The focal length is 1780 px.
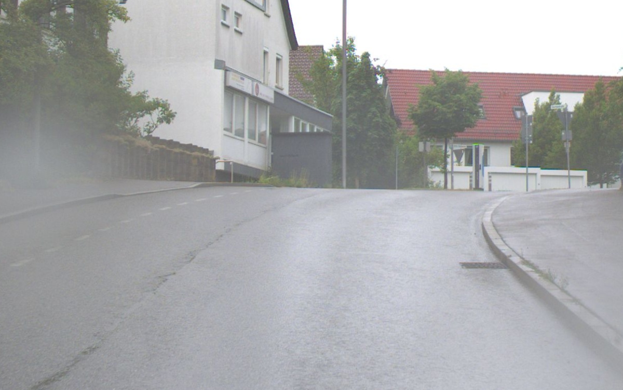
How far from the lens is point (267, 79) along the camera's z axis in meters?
62.4

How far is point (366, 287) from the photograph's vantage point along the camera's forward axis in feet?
56.4

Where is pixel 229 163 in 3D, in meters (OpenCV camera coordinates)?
(-2.36, -0.91, 51.02)

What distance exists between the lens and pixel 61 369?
11.1 m

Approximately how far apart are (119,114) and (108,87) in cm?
76

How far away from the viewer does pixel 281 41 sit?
7075 centimetres

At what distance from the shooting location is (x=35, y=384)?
10.4m

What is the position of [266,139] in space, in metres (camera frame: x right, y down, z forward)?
(-1.58, -1.94, 62.65)

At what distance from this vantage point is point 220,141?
59.5 meters

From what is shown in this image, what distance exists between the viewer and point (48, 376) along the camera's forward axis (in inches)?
431

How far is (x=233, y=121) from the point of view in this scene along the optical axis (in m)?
59.5

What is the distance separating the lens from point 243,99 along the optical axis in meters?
60.1

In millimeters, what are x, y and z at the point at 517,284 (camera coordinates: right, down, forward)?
(2080, 895, 17971)
